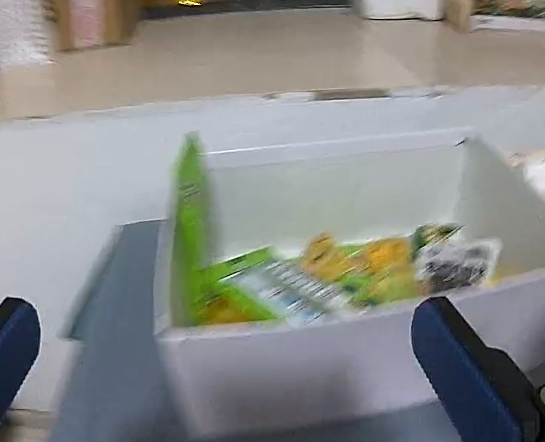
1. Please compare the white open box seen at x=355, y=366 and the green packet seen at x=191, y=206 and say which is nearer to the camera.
The white open box.
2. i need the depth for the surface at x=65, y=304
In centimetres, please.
62.7 cm.
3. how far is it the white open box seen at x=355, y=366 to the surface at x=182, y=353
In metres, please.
0.100 m.
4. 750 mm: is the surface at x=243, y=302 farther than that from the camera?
No.
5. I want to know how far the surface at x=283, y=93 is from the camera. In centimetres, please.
48.0 cm.
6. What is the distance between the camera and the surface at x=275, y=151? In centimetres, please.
39.2 cm.
